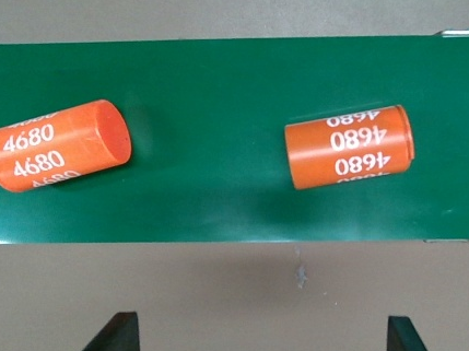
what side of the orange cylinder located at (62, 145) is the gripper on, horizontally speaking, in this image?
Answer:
right
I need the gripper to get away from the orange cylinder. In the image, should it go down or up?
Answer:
down
